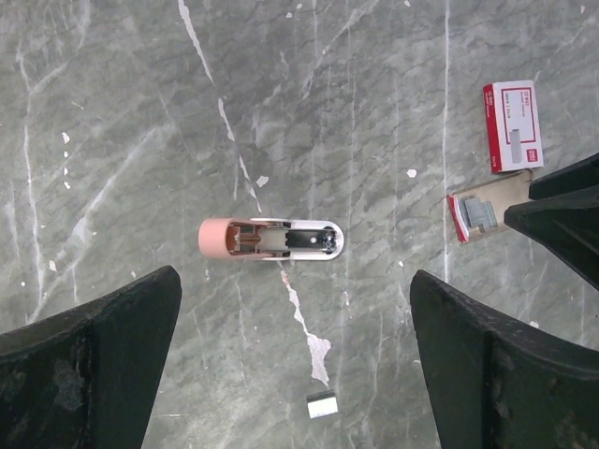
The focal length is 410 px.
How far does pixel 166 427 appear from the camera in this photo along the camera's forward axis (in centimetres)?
26.7

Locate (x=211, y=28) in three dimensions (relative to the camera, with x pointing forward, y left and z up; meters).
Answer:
(0.280, 0.061, 0.136)

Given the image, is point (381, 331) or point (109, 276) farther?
point (381, 331)

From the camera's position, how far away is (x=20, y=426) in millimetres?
68

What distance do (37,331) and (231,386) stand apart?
0.21 m

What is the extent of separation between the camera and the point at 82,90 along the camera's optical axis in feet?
0.87

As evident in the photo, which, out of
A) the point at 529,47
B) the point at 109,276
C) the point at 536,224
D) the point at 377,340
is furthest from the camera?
the point at 529,47

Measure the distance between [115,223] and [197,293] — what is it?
0.07m

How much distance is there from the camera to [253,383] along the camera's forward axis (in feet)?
0.91

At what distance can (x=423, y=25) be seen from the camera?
308 mm

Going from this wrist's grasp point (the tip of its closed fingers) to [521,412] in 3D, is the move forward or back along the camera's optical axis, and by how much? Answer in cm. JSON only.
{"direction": "back", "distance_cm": 8.0}

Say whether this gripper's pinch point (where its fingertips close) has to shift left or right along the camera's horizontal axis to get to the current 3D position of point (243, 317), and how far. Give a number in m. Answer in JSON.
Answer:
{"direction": "left", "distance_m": 0.036}

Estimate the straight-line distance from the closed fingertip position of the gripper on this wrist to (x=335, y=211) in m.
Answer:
0.15

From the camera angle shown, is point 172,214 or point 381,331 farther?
point 381,331

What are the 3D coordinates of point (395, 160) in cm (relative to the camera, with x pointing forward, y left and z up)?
(30.1, -7.2, 4.8)

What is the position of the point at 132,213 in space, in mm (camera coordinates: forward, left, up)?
(268, 109, 7)

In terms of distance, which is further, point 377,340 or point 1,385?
point 377,340

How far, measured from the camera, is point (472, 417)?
0.296ft

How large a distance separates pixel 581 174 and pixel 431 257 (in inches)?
4.44

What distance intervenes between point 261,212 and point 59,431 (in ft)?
0.69

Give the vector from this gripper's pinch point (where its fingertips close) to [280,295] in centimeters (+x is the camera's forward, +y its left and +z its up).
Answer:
(13.3, 1.1, -3.1)

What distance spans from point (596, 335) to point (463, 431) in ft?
1.03

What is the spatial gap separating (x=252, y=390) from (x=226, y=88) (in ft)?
0.69

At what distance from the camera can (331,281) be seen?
0.29m

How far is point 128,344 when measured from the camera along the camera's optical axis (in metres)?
0.11

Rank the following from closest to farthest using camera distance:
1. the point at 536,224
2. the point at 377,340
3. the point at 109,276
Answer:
the point at 536,224
the point at 109,276
the point at 377,340

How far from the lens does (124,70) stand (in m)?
0.27
